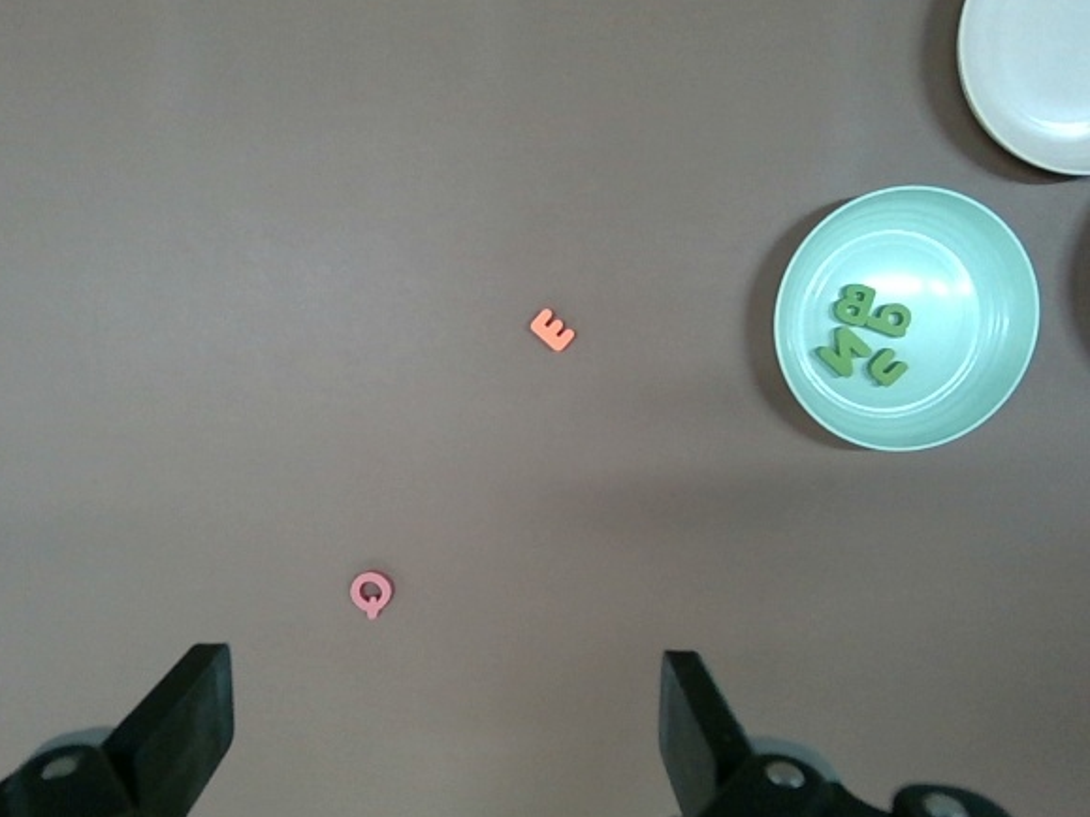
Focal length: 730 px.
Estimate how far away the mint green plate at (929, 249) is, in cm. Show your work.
Actual size: about 19.8 cm
Edge pixels: (811, 414), (1003, 222)
Size in pixels = sqrt((1003 - 811)^2 + (414 - 222)^2) = 272 px
Distance = focal length * actual size / size in pixels = 730 * 19.8 / 272 = 53.1 cm
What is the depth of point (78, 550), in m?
0.602
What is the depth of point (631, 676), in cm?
60.4
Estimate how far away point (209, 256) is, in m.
0.576
